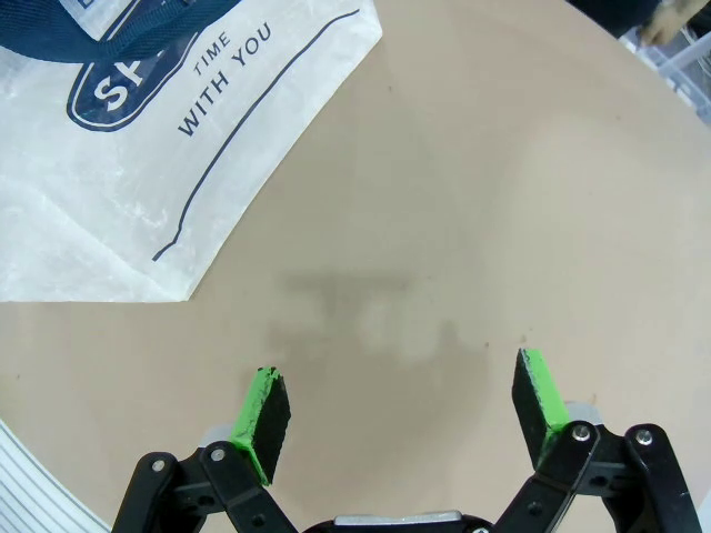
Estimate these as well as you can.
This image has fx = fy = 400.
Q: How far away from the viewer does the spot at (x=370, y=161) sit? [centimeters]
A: 25.4 centimeters
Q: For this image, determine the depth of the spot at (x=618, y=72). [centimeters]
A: 27.7 centimeters
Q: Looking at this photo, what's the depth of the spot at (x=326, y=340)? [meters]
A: 0.241 meters
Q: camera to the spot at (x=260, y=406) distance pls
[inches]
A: 4.4 inches
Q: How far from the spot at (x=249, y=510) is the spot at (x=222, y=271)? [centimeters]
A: 18.5 centimeters
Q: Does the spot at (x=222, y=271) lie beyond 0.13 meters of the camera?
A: yes
